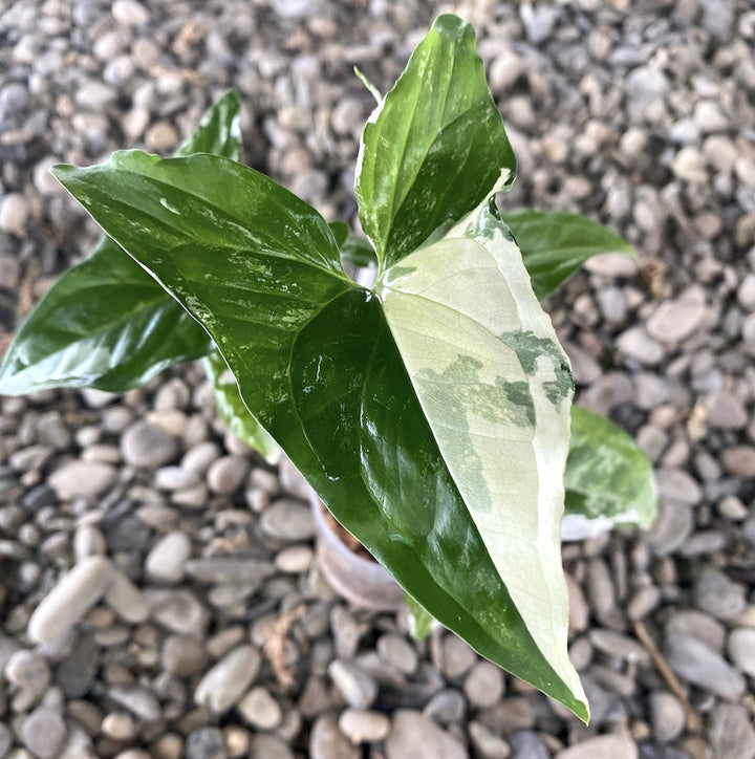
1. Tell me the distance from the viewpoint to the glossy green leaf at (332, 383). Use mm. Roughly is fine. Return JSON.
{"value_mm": 253}
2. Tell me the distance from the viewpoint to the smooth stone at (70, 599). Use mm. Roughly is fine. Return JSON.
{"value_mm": 433}
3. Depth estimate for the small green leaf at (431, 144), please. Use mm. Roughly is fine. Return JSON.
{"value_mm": 271}
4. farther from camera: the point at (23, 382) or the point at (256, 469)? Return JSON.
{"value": "point at (256, 469)"}
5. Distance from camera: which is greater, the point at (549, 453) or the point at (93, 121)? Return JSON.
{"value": "point at (93, 121)"}
